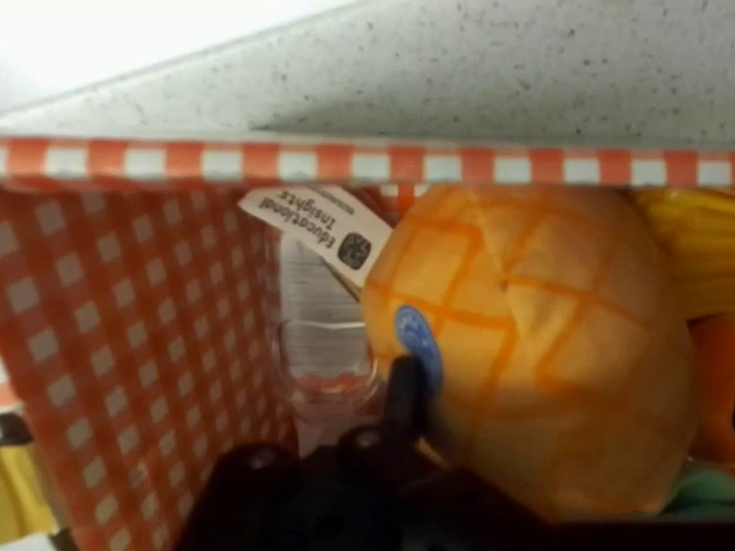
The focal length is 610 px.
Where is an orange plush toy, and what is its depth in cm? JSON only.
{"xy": [525, 310], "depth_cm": 13.5}
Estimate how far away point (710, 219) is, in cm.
16.3
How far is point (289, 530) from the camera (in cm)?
11.1
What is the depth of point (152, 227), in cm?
14.6
